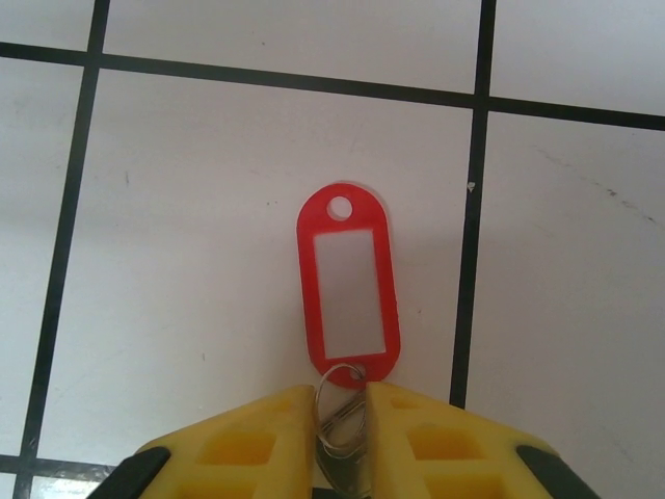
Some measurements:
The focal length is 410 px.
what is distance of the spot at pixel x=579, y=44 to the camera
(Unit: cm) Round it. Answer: ~11 centimetres
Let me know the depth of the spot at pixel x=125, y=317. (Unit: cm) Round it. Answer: ~10 centimetres
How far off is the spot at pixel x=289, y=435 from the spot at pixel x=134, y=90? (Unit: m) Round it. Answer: ~0.09 metres
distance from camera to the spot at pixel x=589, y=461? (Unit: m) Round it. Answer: ~0.10 metres
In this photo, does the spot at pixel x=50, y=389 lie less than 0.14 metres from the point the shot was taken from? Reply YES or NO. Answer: YES
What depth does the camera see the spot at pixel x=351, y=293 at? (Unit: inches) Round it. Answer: ~4 inches
